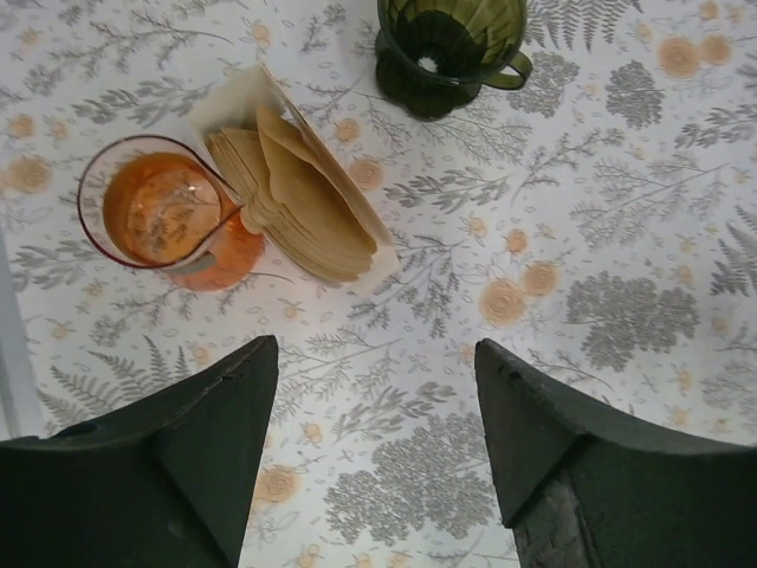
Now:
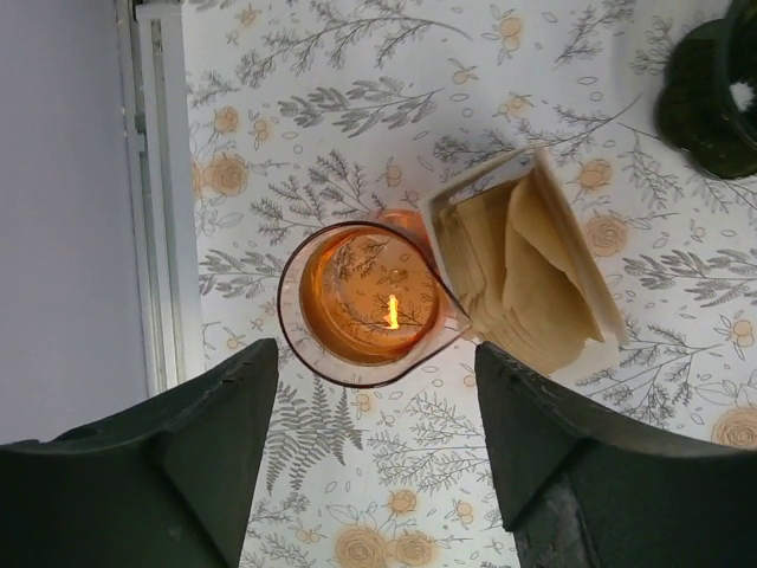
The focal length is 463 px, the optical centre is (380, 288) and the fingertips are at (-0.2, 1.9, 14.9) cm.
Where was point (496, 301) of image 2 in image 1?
[267, 196]
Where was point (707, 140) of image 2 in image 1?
[416, 95]
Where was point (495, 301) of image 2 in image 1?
[266, 196]
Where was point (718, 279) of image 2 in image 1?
[451, 192]
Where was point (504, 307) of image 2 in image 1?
[276, 200]
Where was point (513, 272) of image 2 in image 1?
[276, 173]
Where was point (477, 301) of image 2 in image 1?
[253, 198]
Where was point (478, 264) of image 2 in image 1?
[247, 170]
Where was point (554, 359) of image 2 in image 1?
[342, 260]
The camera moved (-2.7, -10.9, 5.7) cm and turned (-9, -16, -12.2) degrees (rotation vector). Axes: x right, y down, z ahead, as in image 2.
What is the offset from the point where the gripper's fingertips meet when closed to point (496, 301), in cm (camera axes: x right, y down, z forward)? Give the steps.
Same point in image 1: (267, 196)
Lens distortion: small
Without the rotation = (267, 196) rotated by (9, 16, 12.2) degrees = (426, 112)
Parallax in y = 112 - 301 = -189 px
Pixels from centre = 112 - 288 = -176 px
Depth = (focal length * move down - pixels from centre * move ahead) / parallax = (463 * (-10.9) - (-176) * 5.7) / (-189) = (-5046.7 - (-1003.2)) / (-189) = -4043.5 / (-189) = 21.4 cm
Right of the camera = (x - centre x) * depth / focal length = (496 - 380) * 21.4 / 463 = 5.4 cm
Down from the camera = (y - centre y) * depth / focal length = (301 - 288) * 21.4 / 463 = 0.6 cm
Offset = (right, down, depth) - fingertips = (5.4, 0.6, 21.4) - (-0.2, 1.9, 14.9) = (5.6, -1.3, 6.5) cm
Would closing now pinch that exact spot? no
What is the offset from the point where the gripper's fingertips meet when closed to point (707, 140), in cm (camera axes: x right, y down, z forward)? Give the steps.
Same point in image 1: (416, 95)
Lens distortion: small
Without the rotation = (416, 95) rotated by (9, 16, 12.2) degrees = (618, 12)
Parallax in y = 12 - 140 = -128 px
Pixels from centre = 12 - 288 = -276 px
Depth = (focal length * move down - pixels from centre * move ahead) / parallax = (463 * (-10.9) - (-276) * 5.7) / (-128) = (-5046.7 - (-1573.2)) / (-128) = -3473.5 / (-128) = 27.1 cm
Right of the camera: about 19.4 cm
Down from the camera: about -8.8 cm
Offset = (right, down, depth) - fingertips = (19.4, -8.8, 27.1) - (-0.2, 1.9, 14.9) = (19.6, -10.7, 12.2) cm
Would closing now pinch that exact spot? no
